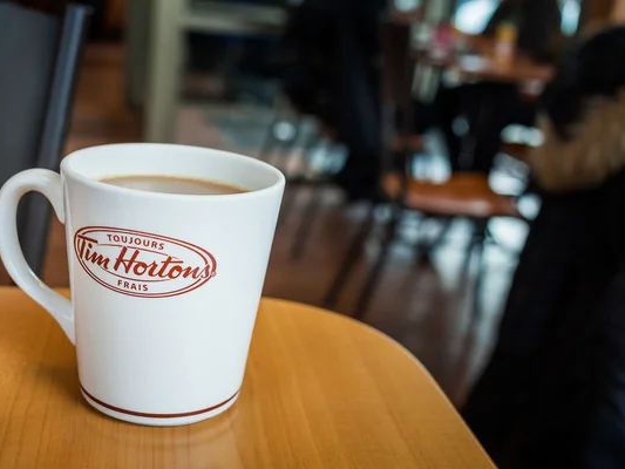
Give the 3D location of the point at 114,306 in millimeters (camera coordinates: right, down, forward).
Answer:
(-89, 33, 331)

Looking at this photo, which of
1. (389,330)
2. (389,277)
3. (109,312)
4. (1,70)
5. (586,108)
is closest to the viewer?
(109,312)

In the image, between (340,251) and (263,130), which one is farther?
(263,130)

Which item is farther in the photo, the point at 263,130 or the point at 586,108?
the point at 263,130

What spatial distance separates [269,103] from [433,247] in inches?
60.4

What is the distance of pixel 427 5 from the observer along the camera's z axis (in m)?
3.83

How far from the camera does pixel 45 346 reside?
0.41m

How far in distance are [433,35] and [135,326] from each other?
2772 mm

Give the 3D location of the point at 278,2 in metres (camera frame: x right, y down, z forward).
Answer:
(-0.15, -1.00, 3.19)

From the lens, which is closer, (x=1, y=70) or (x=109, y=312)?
(x=109, y=312)

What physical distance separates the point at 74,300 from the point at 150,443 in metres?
0.08

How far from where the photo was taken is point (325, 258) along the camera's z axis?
7.84ft

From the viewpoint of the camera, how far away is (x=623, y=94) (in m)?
0.84

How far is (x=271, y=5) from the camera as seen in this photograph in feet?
10.5

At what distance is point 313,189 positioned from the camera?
9.98ft

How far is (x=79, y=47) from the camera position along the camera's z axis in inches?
23.8

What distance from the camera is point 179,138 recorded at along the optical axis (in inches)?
135

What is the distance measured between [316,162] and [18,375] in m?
3.16

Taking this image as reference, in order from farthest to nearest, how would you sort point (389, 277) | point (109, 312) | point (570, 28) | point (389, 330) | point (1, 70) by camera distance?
1. point (570, 28)
2. point (389, 277)
3. point (389, 330)
4. point (1, 70)
5. point (109, 312)

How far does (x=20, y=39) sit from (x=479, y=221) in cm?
145

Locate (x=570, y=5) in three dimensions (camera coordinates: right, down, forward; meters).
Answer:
(1.27, -1.13, 3.66)

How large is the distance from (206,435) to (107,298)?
8cm

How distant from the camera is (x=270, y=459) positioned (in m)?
0.33
